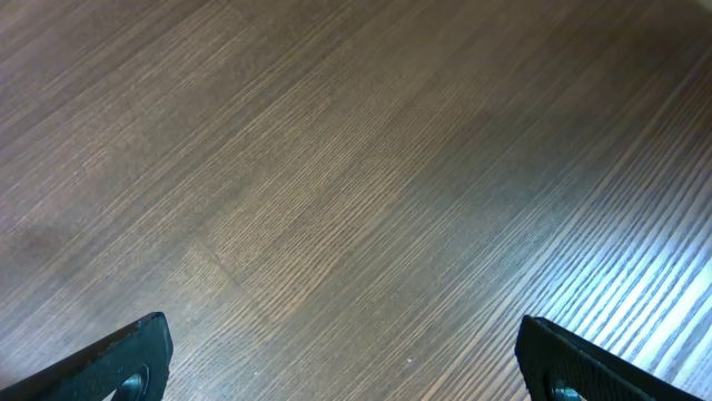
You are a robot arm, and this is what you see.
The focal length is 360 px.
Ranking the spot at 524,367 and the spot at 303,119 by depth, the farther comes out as the spot at 303,119.
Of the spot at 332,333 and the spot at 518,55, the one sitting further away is the spot at 518,55.
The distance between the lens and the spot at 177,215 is 0.301 meters.
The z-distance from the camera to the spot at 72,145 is 0.311 meters.
